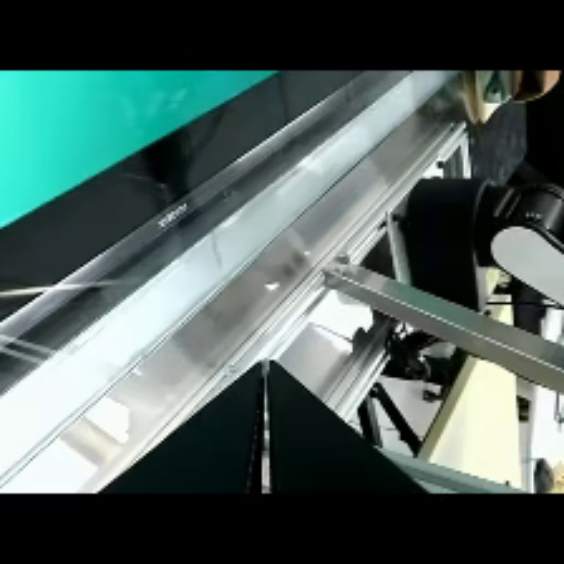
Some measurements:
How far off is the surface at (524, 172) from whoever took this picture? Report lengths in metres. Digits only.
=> 1.572
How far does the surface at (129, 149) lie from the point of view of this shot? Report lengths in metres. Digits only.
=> 0.368
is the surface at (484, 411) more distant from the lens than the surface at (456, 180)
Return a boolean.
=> true
